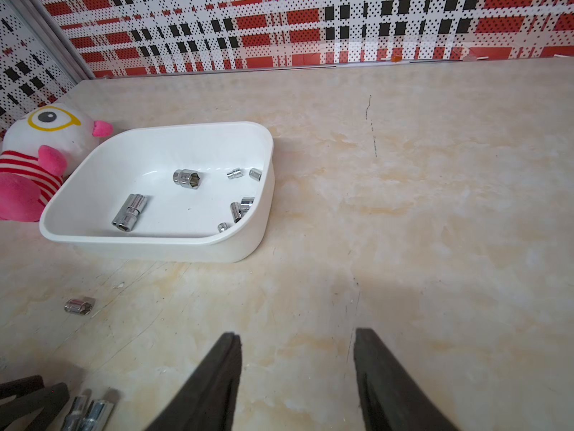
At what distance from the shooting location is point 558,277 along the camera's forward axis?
0.689ft

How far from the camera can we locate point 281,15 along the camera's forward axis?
508mm

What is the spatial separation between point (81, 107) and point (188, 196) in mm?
463

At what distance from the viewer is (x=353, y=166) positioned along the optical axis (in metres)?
0.325

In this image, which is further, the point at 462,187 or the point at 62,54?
the point at 62,54

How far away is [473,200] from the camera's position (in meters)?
0.267

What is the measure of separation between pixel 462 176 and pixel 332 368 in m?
0.256

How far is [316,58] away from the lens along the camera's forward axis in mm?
552

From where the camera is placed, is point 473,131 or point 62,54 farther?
point 62,54

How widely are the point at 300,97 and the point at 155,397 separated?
444mm

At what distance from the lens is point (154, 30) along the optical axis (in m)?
0.591

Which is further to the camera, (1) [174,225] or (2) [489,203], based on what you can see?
(1) [174,225]

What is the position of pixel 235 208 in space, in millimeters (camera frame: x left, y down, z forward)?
(64, -8, 303)

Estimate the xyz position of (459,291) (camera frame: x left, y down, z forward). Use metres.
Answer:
(-0.159, 0.065, 0.217)

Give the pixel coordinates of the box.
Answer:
[156, 239]

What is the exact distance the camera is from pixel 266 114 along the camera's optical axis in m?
0.433

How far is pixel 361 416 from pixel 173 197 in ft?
1.041

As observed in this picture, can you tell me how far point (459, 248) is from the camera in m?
0.239
